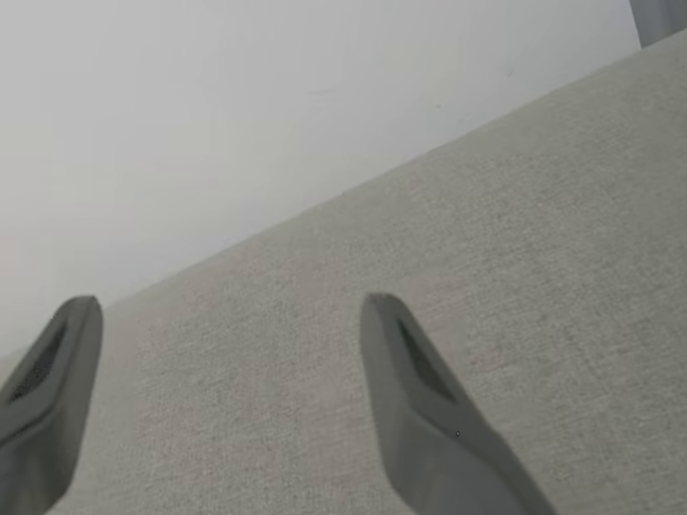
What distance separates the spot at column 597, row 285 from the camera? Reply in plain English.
The spot at column 597, row 285 lies at roughly 273 mm from the camera.
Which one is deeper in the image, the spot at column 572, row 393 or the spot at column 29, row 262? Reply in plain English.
Of the spot at column 29, row 262 and the spot at column 572, row 393, the camera is farther from the spot at column 29, row 262.
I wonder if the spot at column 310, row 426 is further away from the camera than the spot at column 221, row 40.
no
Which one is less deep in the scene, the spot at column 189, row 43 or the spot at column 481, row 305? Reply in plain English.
Between the spot at column 481, row 305 and the spot at column 189, row 43, the nearer to the camera turns out to be the spot at column 481, row 305.
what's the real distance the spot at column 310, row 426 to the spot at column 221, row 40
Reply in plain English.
The vector from the spot at column 310, row 426 to the spot at column 221, row 40 has a length of 355 mm.
